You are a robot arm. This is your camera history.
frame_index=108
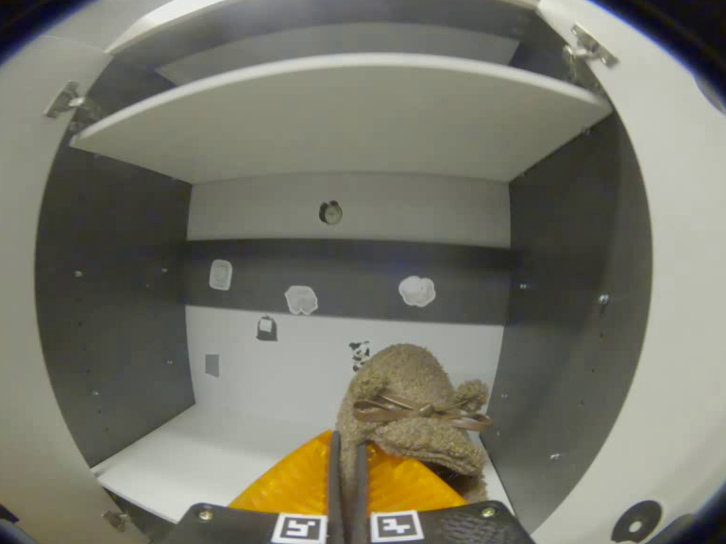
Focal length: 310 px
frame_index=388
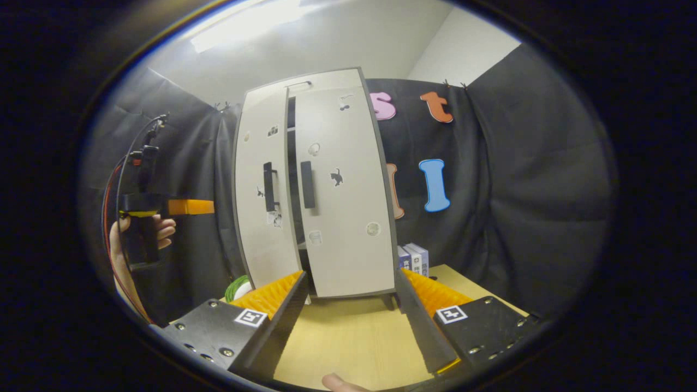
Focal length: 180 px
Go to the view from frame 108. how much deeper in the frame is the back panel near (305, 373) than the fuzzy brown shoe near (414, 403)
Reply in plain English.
28.9 centimetres farther.
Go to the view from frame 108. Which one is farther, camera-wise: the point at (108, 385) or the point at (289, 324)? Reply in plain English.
Looks like the point at (289, 324).
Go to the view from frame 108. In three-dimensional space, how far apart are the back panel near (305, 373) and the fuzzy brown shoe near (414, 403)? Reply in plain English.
32.6 centimetres
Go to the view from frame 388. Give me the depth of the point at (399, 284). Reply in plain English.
Roughly 13.1 centimetres.
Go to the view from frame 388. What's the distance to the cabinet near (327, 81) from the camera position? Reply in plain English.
Close to 57.0 centimetres.
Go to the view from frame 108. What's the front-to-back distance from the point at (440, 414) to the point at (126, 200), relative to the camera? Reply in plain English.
16.9 centimetres, approximately.
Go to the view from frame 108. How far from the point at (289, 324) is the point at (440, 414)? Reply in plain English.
Around 32.9 centimetres.
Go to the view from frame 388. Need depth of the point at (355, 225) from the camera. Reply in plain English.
The point at (355, 225) sits about 49.2 centimetres away.
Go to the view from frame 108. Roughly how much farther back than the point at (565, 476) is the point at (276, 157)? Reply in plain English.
Roughly 21.6 centimetres.
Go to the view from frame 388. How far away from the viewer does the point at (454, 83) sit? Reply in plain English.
Roughly 89.9 centimetres.
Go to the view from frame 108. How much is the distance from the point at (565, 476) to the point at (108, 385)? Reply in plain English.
Just about 50.0 centimetres.
